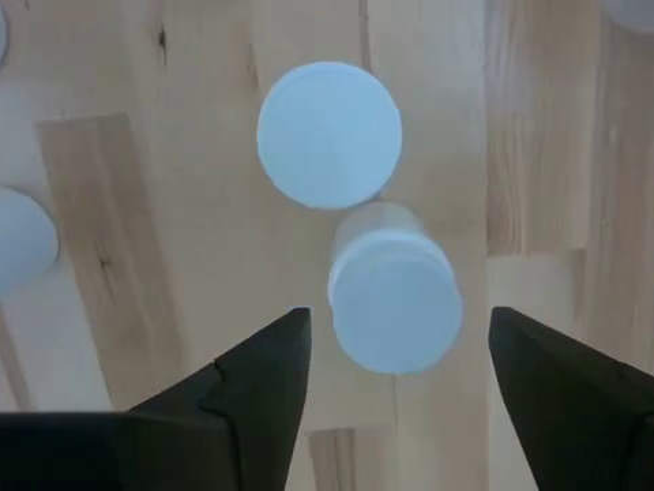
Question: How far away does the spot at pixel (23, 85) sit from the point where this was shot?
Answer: 17.7 cm

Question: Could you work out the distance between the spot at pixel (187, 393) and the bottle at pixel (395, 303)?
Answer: 6.5 cm

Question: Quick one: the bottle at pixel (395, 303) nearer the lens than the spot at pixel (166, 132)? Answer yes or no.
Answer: yes

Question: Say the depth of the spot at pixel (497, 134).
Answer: 17.3 cm

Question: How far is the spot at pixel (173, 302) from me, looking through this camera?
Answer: 19.8 cm

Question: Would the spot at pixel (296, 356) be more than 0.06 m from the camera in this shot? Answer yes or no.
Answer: yes

